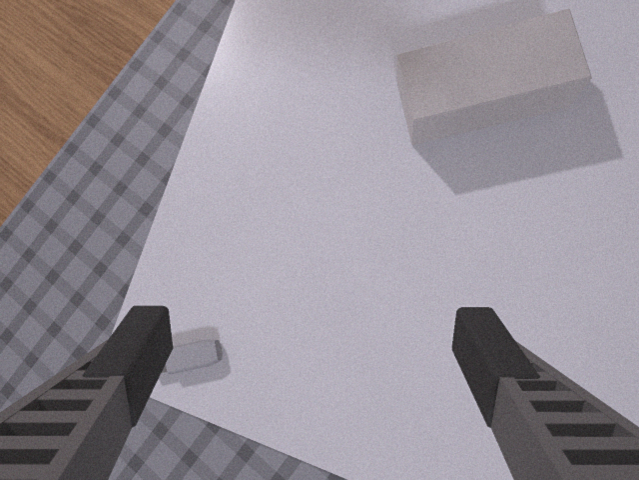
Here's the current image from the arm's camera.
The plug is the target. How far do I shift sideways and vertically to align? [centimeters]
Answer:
Shift it 7.1cm to the left and 10.5cm down.
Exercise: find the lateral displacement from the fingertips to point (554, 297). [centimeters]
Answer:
That's 13.2cm to the right.
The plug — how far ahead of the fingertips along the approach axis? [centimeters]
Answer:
Approx. 14.2cm.
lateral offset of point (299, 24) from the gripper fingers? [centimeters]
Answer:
From here, 1.0cm to the left.
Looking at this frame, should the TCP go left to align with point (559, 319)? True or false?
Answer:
false
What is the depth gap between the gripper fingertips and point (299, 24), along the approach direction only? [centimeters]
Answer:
24.9cm or so.
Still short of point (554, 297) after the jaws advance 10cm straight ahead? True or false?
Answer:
true
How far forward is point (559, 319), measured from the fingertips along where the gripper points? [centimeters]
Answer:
13.0cm from the fingertips.
